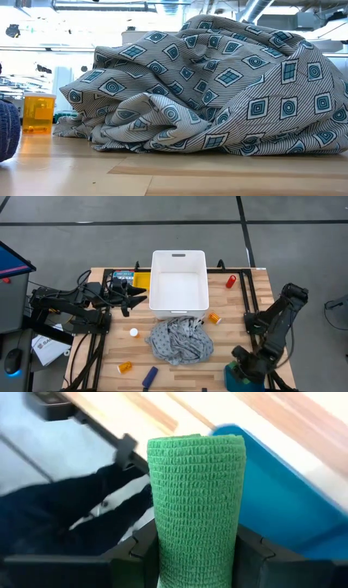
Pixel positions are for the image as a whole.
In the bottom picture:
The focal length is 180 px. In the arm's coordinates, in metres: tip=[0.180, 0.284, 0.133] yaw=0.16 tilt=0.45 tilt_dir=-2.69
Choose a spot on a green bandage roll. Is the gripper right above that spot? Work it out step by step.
Green bandage roll: at (196, 495)
Spot straight below the gripper: (191, 520)
Error right in the image ≈ 0.011 m
Error up in the image ≈ 0.036 m
Image right, in the arm's axes = (cos(yaw), sin(yaw)) = (cos(0.16), sin(0.16)) = (0.987, 0.159)
Image up, in the arm's axes = (-sin(yaw), cos(yaw)) = (-0.159, 0.987)
Move = error right * image right + error up * image up = 0.011 * (0.987, 0.159) + 0.036 * (-0.159, 0.987) = (0.005, 0.037) m
Target = tip + move = (0.180, 0.284) + (0.005, 0.037) = (0.185, 0.321) m
Length of the move = sqrt(0.005^2 + 0.037^2) = 0.037 m
Lined up (within 0.02 m)? 0.037 >= 0.02, so no
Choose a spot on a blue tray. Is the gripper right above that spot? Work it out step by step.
Blue tray: at (272, 490)
Spot straight below the gripper: (191, 520)
Error right in the image ≈ 0.056 m
Error up in the image ≈ -0.033 m (measured in the arm's xy plane; from this camera angle, the point appears above the landing spot)
Image right, in the arm's axes = (cos(yaw), sin(yaw)) = (cos(0.16), sin(0.16)) = (0.987, 0.159)
Image up, in the arm's axes = (-sin(yaw), cos(yaw)) = (-0.159, 0.987)
Move = error right * image right + error up * image up = 0.056 * (0.987, 0.159) + (-0.033) * (-0.159, 0.987) = (0.061, -0.024) m
Target = tip + move = (0.180, 0.284) + (0.061, -0.024) = (0.241, 0.260) m
Length of the move = sqrt(0.061^2 + (-0.024)^2) = 0.066 m
Lined up (within 0.02 m)? 0.066 >= 0.02, so no
